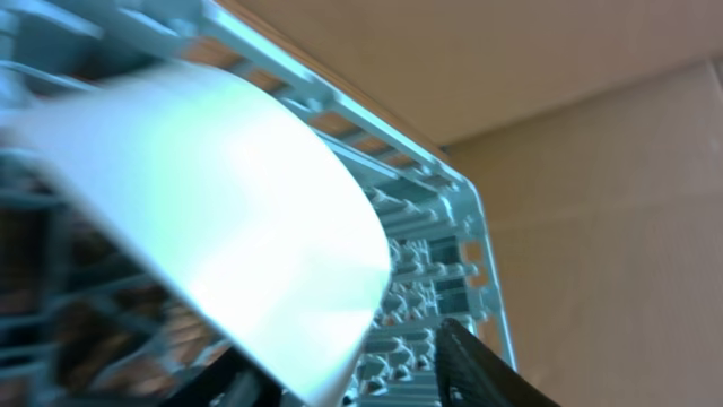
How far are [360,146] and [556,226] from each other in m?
0.481

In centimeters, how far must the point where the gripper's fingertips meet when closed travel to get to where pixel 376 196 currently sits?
32.1

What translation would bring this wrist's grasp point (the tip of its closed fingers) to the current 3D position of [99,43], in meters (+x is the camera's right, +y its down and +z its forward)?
(-0.112, -0.103, 0.062)

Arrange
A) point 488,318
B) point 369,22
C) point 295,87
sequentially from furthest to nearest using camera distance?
point 488,318
point 369,22
point 295,87

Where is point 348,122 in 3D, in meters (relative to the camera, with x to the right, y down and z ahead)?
(-0.008, -0.061, 0.286)

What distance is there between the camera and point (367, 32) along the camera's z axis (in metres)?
0.404

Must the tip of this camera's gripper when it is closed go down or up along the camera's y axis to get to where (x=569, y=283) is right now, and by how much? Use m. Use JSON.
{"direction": "down", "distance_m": 0.105}

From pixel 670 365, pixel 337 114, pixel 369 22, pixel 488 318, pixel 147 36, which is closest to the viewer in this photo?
pixel 147 36

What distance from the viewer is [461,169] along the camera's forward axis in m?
0.763

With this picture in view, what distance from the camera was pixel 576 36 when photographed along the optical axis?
453 millimetres

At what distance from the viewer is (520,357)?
652 millimetres

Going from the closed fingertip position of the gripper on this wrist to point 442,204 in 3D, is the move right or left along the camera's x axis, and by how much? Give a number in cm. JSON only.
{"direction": "right", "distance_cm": 11.3}

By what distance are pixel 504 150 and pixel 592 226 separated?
205mm

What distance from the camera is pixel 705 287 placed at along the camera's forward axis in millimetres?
527

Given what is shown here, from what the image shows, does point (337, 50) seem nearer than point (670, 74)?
Yes

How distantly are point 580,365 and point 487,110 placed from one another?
1.472ft

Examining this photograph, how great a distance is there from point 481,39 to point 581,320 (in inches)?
19.02

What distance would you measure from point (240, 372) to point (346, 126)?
24.5 centimetres

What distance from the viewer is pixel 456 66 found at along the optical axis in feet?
1.590

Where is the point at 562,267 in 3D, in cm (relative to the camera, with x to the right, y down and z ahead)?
(35.3, 11.4, 63.3)

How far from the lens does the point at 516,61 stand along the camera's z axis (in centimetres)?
48.8

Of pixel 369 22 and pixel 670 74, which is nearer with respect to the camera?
pixel 369 22

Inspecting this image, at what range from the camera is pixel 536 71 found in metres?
0.515

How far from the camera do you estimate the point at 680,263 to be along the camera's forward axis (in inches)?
21.48

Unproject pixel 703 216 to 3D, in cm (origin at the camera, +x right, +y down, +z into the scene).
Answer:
(51.0, 2.2, 53.7)

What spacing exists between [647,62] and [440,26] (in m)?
0.343

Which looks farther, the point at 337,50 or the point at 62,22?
the point at 337,50
